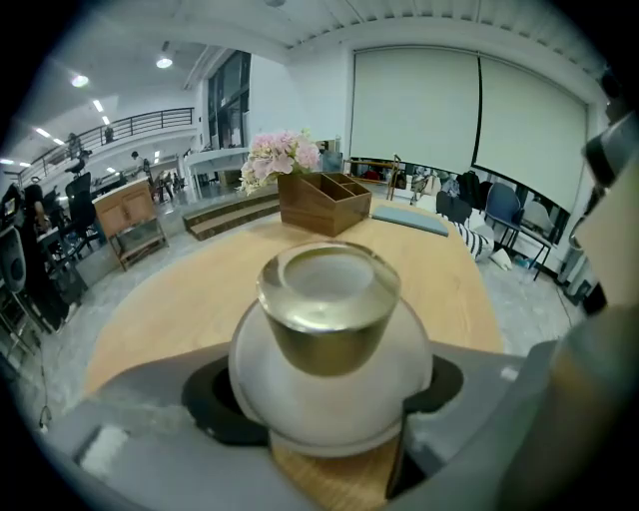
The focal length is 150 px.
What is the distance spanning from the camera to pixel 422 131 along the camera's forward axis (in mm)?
1302

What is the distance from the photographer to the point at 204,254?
232 mm

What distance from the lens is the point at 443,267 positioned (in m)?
0.212

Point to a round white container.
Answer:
(329, 348)

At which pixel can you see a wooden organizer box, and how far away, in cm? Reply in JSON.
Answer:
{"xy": [323, 204], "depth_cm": 25.4}

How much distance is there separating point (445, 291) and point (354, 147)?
7.733 ft

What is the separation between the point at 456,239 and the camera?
0.318 metres

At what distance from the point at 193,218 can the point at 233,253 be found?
1.758 meters

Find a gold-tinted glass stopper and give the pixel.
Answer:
(329, 300)

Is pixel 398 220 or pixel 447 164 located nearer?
pixel 398 220

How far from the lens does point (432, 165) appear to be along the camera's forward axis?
1.461 meters

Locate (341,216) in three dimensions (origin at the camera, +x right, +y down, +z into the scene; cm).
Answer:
(3.5, -7.9, 27.3)

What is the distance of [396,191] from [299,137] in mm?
1968

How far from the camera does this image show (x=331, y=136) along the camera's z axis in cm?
178.2

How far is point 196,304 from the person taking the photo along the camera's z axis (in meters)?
0.142

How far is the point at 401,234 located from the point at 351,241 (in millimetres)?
131

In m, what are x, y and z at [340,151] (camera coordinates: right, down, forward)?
(0.248, -1.486, 1.823)

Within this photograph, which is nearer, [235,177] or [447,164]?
[447,164]

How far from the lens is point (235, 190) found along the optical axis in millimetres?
2088

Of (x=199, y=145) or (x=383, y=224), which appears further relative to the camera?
(x=199, y=145)
